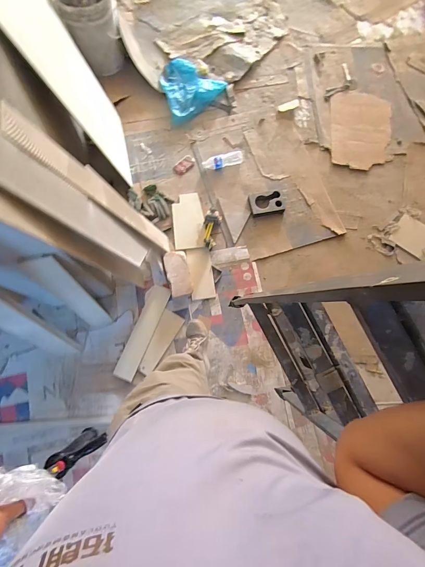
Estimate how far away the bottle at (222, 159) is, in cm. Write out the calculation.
Edges: (202, 166), (243, 156)
Real size ≈ 23.8 cm
Size in pixels = sqrt((243 - 202)^2 + (166 - 156)^2) = 42 px
Focal length ≈ 300 px
Distance = focal length * real size / size in pixels = 300 * 23.8 / 42 = 170.0 cm
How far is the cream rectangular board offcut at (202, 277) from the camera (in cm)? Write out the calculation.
Edges: (197, 248), (204, 300)
Real size ≈ 26.8 cm
Size in pixels = sqrt((204 - 197)^2 + (300 - 248)^2) = 52 px
Distance = focal length * real size / size in pixels = 300 * 26.8 / 52 = 154.6 cm
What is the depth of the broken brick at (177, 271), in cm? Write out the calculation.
Edges: (172, 251), (182, 296)
Real size ≈ 23.3 cm
Size in pixels = sqrt((182 - 172)^2 + (296 - 251)^2) = 46 px
Distance = focal length * real size / size in pixels = 300 * 23.3 / 46 = 152.0 cm
